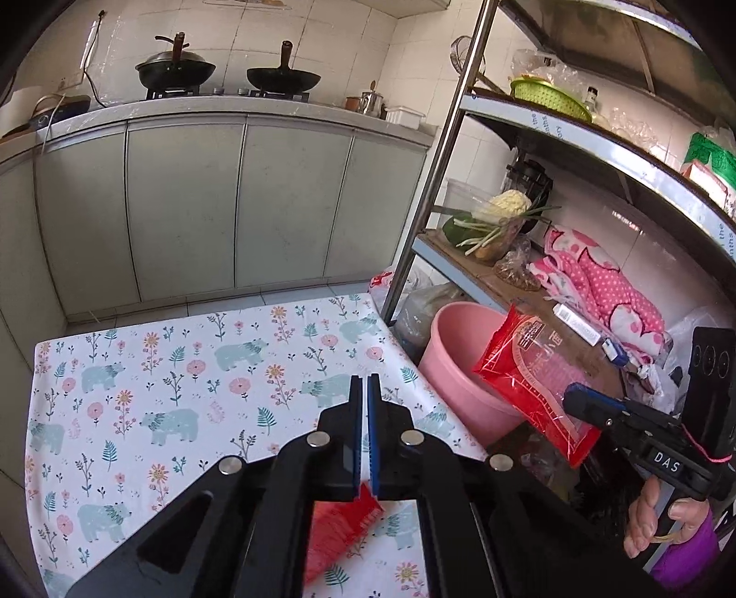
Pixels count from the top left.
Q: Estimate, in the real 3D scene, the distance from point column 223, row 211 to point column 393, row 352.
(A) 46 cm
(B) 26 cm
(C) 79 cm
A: (C)
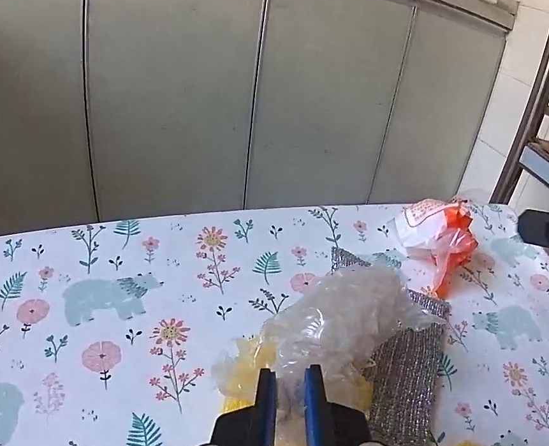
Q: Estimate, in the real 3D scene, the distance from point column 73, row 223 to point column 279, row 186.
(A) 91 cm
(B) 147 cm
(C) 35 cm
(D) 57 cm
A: (D)
